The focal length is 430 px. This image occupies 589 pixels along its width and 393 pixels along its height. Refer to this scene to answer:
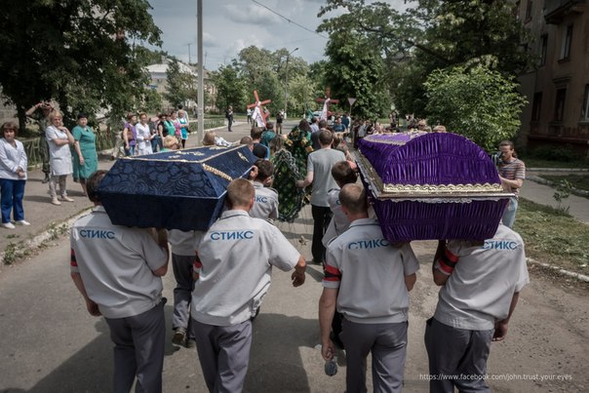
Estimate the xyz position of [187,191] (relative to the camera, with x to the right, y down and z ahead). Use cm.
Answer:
(-68, -3, 275)

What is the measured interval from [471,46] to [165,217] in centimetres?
2129

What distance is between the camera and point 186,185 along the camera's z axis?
9.12 ft

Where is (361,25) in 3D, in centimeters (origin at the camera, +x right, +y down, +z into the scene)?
(343, -876, 2209)

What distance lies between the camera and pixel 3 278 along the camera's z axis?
584 cm

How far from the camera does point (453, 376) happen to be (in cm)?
291

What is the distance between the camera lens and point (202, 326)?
9.27 ft

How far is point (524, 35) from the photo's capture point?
20875 millimetres

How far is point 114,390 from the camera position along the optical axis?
305 cm

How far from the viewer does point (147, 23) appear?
16.0 m

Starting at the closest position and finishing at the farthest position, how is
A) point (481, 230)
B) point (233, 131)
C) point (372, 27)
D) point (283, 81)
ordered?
1. point (481, 230)
2. point (372, 27)
3. point (233, 131)
4. point (283, 81)

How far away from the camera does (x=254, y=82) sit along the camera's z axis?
2985 inches

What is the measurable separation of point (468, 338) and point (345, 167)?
1.98 m

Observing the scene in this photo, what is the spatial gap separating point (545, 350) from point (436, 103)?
22.4 ft

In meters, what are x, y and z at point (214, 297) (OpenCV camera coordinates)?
(-0.52, 0.66, 2.78)

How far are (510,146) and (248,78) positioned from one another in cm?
6953

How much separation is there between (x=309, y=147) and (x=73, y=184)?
6648 mm

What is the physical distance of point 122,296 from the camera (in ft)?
9.40

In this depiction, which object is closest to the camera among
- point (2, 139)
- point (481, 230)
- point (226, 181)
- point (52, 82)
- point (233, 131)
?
point (481, 230)

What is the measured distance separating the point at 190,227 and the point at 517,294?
228 centimetres

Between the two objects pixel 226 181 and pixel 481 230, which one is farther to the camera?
pixel 226 181

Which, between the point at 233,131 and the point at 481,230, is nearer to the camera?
the point at 481,230

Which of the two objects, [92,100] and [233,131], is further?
[233,131]
